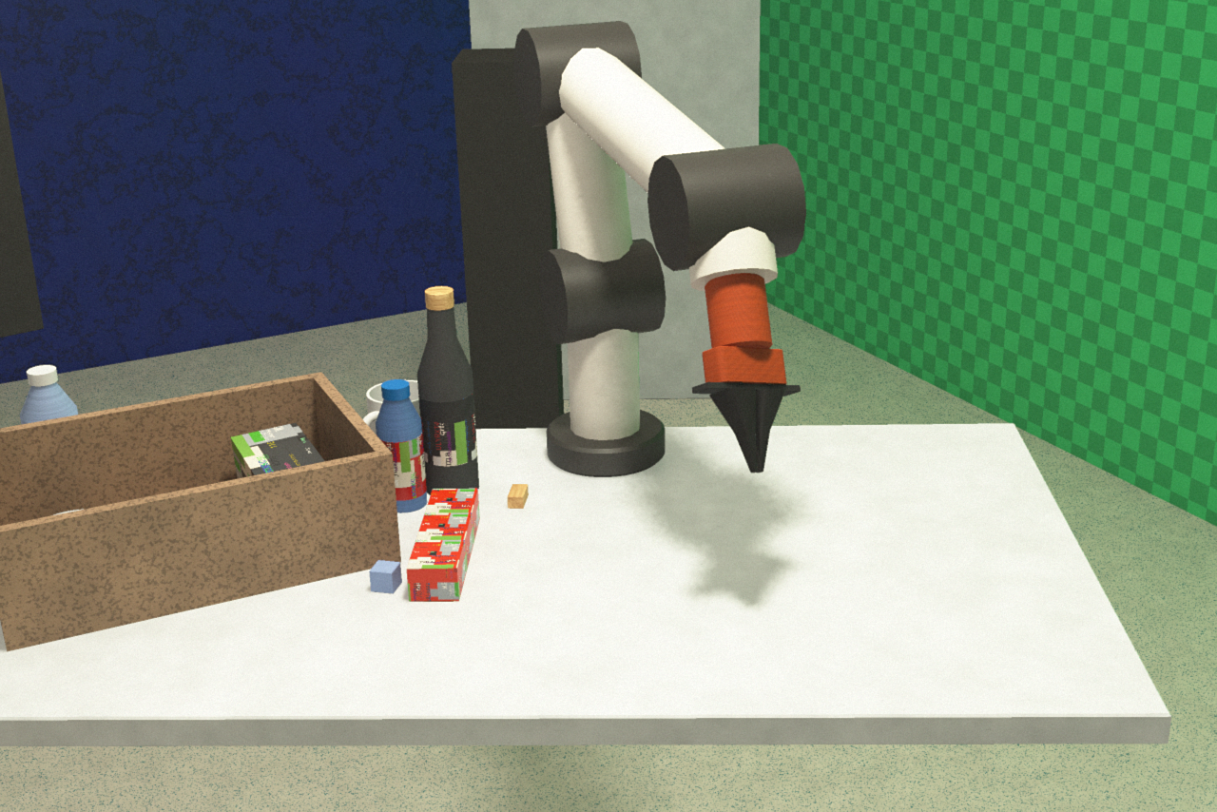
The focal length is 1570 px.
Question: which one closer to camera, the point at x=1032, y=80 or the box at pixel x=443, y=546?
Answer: box at pixel x=443, y=546

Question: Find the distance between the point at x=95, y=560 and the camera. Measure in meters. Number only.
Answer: 1.45

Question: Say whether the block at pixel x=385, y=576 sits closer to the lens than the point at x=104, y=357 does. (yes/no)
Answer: Yes.

